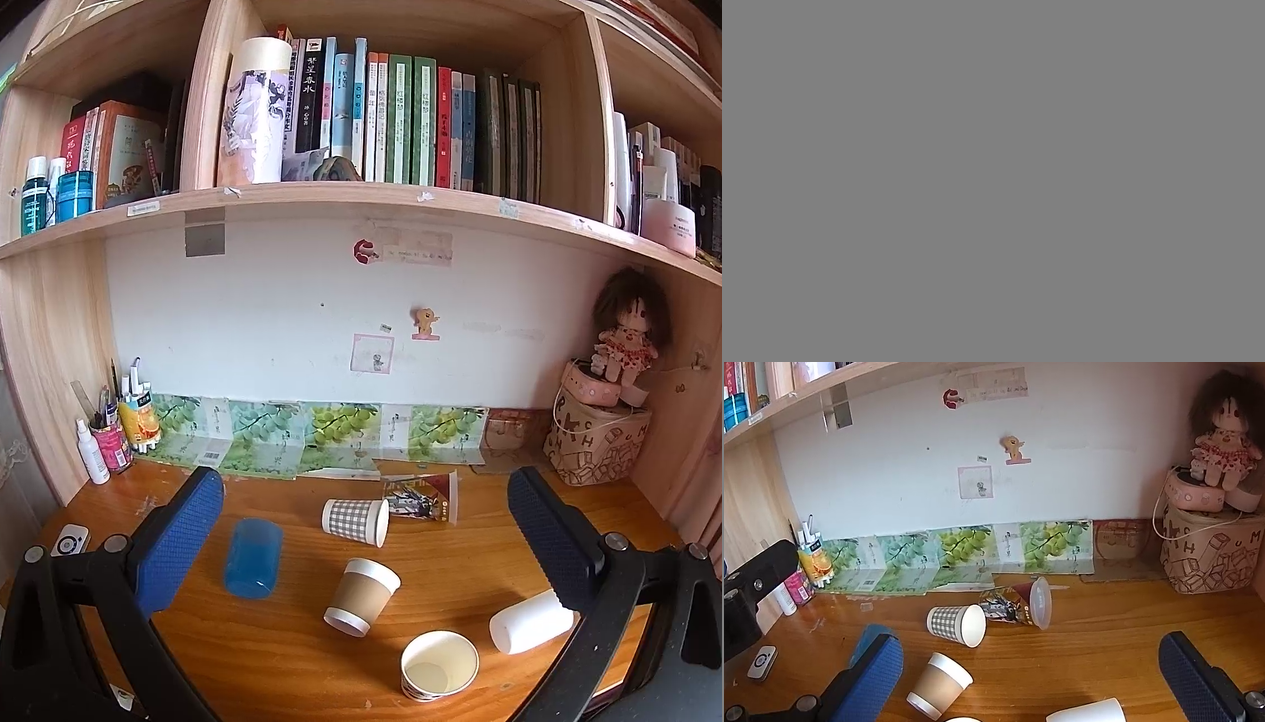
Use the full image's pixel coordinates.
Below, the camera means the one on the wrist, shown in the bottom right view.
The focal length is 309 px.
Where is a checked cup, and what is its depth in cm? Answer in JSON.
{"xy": [956, 625], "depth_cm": 46.7}
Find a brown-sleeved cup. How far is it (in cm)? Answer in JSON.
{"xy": [940, 685], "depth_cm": 36.8}
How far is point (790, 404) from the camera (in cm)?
25.9
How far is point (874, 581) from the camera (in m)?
0.693
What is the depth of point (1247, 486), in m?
0.463
